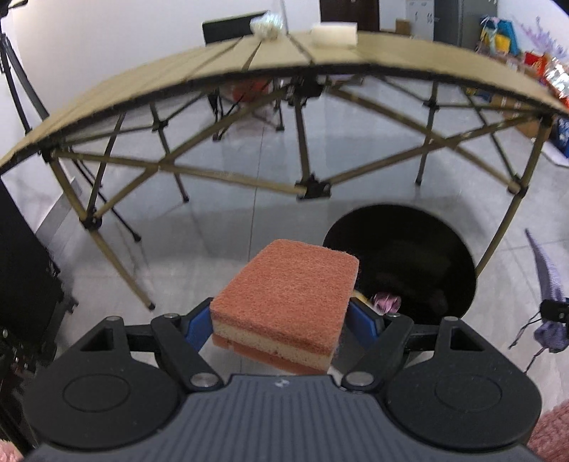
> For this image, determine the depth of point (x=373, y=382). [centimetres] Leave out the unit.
5.9
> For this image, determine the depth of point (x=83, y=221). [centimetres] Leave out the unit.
37.4
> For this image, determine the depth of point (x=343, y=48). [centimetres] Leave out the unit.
25.3
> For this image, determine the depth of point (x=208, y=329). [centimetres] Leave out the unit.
12.1
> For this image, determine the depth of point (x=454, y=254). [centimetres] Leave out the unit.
33.7
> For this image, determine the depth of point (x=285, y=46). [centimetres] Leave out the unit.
30.1
